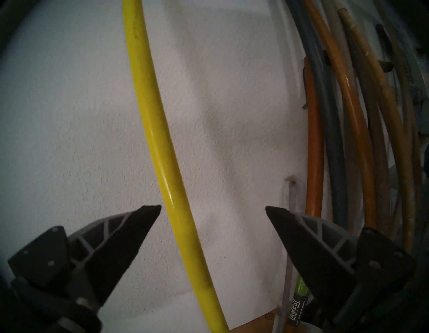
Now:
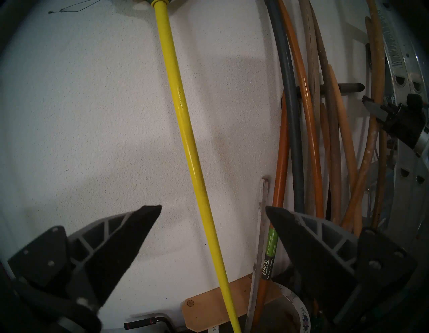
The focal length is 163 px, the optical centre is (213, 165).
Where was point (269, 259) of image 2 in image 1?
[300, 300]
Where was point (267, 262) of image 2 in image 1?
[298, 303]
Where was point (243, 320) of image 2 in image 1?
out of view
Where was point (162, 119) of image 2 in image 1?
[124, 87]
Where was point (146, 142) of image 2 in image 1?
[100, 123]
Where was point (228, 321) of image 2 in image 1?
out of view
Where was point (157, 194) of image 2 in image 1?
[120, 207]
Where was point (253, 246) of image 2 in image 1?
[271, 280]
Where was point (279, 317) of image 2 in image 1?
out of view
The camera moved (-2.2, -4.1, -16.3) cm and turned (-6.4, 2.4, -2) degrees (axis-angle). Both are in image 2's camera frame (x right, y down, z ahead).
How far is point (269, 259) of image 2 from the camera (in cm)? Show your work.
In image 1: (300, 300)
Lens distortion: too large to triangulate
Depth ≈ 48.2 cm
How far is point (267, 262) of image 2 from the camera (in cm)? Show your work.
In image 1: (298, 303)
Lens distortion: too large to triangulate
Depth ≈ 48.5 cm
